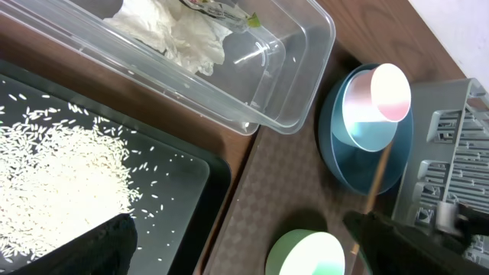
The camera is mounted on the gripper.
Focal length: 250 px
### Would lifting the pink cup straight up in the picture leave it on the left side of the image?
No

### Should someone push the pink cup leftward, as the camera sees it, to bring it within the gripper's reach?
Yes

